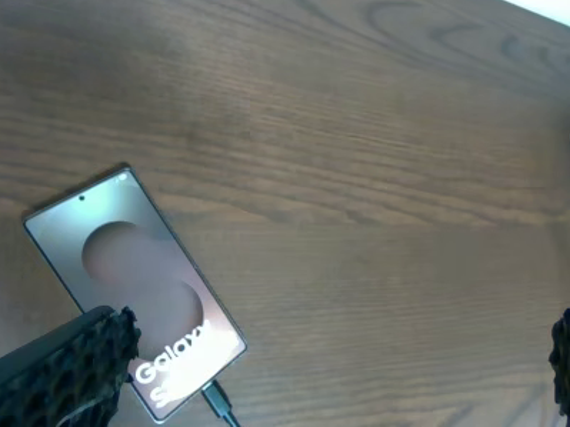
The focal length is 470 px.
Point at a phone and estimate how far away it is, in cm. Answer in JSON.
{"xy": [120, 262], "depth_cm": 32.1}
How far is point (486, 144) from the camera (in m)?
0.585
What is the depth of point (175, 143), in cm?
37.6
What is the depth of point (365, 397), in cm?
39.7
